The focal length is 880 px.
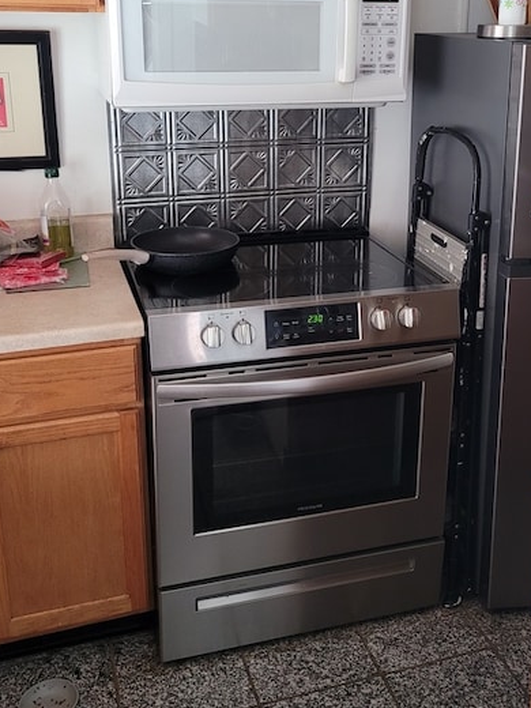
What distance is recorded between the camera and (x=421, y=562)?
2414 millimetres

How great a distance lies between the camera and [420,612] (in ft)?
8.14

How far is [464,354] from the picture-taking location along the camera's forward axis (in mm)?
2248

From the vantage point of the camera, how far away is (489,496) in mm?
2316

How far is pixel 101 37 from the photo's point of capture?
7.27 feet

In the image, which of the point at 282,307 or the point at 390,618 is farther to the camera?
the point at 390,618

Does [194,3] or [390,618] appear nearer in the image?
[194,3]

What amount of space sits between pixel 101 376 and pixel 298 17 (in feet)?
3.18

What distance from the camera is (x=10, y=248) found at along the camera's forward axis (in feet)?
7.66

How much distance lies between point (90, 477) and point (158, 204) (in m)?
0.80

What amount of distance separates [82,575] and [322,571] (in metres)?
0.60

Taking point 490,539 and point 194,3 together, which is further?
point 490,539

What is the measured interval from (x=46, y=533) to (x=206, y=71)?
1.15 m

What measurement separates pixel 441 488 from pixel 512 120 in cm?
98

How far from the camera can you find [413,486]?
7.63 feet

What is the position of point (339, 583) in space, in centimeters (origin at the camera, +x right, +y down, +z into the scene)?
(20, 60, 236)

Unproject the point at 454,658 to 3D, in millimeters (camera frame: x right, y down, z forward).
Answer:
(487, 778, 2311)

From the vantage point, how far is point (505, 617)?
2.45m

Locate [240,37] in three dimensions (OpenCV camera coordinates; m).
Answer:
(-0.06, -0.75, 2.02)

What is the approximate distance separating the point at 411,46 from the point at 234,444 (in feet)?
4.17

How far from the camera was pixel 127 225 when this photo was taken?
2494mm
